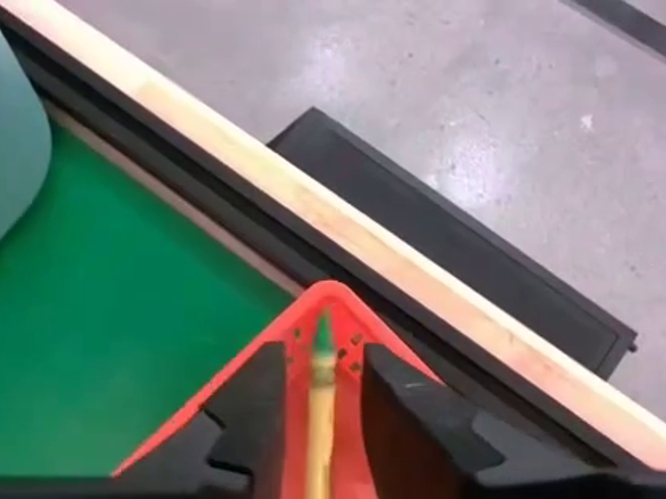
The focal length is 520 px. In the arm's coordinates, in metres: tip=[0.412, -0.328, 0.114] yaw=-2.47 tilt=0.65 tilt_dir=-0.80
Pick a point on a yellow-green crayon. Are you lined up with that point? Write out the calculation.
Yellow-green crayon: pixel (324, 353)
Going straight down, the gripper lands at: (326, 402)
Offset right in the image ~ -0.001 m
Offset up in the image ~ 0.011 m
Image right, in the arm's axes = (cos(yaw), sin(yaw)) = (cos(-2.47), sin(-2.47)) = (-0.783, -0.622)
Image up, in the arm's axes = (-sin(yaw), cos(yaw)) = (0.622, -0.783)
Move = offset right * image right + offset up * image up = -0.001 * (-0.783, -0.622) + 0.011 * (0.622, -0.783) = (0.008, -0.008) m
Goal = tip + move = (0.412, -0.328) + (0.008, -0.008) = (0.420, -0.336) m
Length of the move = sqrt(0.008**2 + (-0.008)**2) = 0.011 m
Lined up (within 0.02 m)? 0.011 < 0.02, so yes
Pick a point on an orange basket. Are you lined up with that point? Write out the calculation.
Orange basket: pixel (352, 327)
Going straight down, the gripper lands at: (326, 402)
Offset right in the image ~ 0.008 m
Offset up in the image ~ 0.019 m
Image right, in the arm's axes = (cos(yaw), sin(yaw)) = (cos(-2.47), sin(-2.47)) = (-0.783, -0.622)
Image up, in the arm's axes = (-sin(yaw), cos(yaw)) = (0.622, -0.783)
Move = offset right * image right + offset up * image up = 0.008 * (-0.783, -0.622) + 0.019 * (0.622, -0.783) = (0.006, -0.020) m
Goal = tip + move = (0.412, -0.328) + (0.006, -0.020) = (0.418, -0.348) m
Length of the move = sqrt(0.006**2 + (-0.020)**2) = 0.021 m
Lined up (within 0.02 m)? 0.021 >= 0.02, so no
